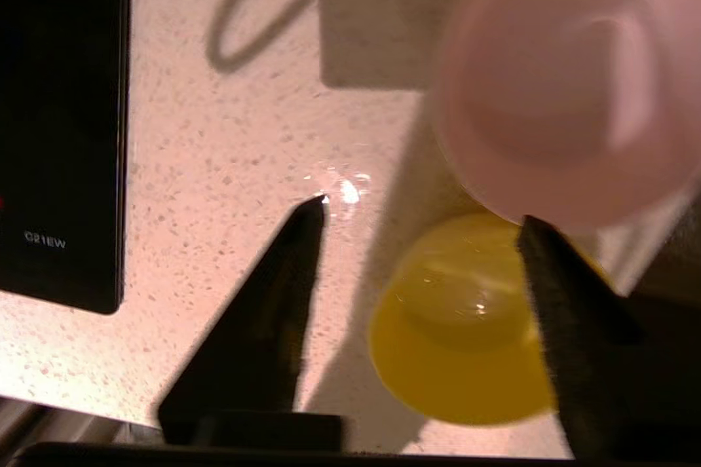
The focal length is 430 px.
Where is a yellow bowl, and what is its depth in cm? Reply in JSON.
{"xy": [461, 336], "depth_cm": 27.5}
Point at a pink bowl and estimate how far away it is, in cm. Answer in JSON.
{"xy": [592, 107], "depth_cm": 21.3}
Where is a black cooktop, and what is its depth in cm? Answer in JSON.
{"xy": [42, 146], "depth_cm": 22.5}
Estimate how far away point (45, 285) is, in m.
0.270
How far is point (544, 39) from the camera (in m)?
0.199
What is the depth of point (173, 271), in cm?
26.9
